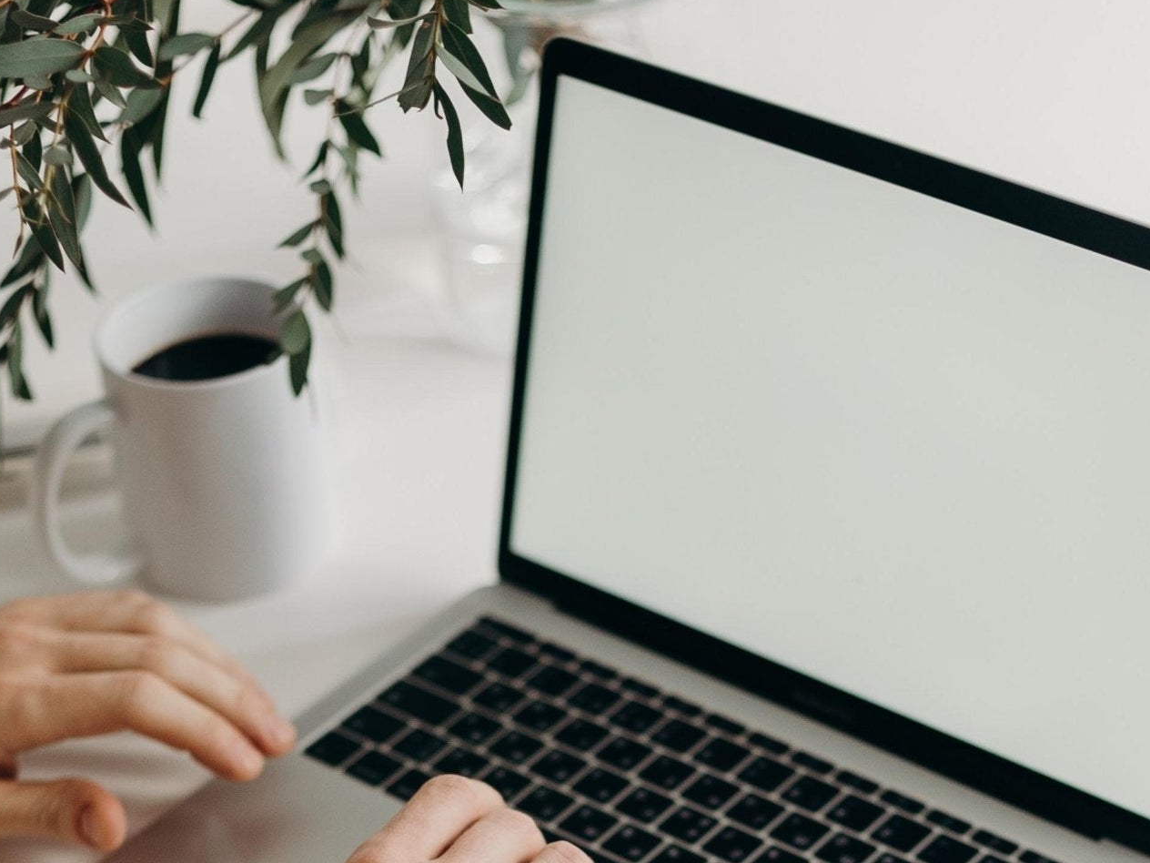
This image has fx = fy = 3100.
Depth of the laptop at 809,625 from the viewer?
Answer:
The range from the camera to the laptop at 809,625 is 1.141 m.
